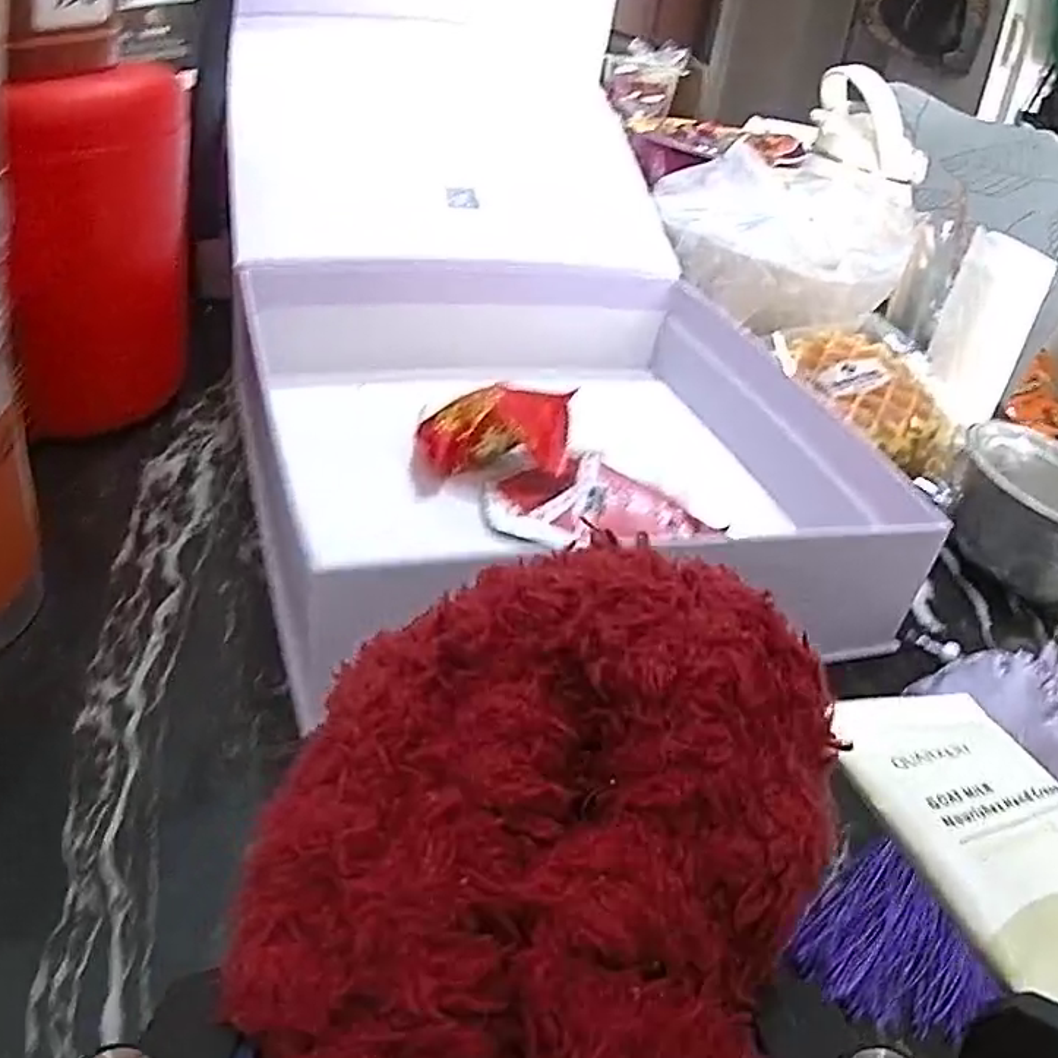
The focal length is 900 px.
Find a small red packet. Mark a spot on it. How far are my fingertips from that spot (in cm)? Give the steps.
Where the fingertips would meet: pixel (486, 897), depth ≈ 13.1 cm
Small red packet: pixel (496, 423), depth ≈ 33.5 cm
Ahead = object depth - fingertip depth = 33.5 - 13.1 = 20.4 cm
Right of the fingertips ≈ 0.4 cm
Down from the fingertips ≈ -12.6 cm
Total distance = √(ahead² + right² + down²) = √(20.4² + 0.4² + (-12.6)²) = 24.0 cm
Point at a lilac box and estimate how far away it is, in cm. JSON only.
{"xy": [343, 350], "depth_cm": 39.8}
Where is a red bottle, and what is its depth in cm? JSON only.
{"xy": [98, 152], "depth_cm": 26.7}
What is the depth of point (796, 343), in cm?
41.4
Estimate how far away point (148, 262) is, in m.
0.316
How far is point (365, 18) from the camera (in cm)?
43.5
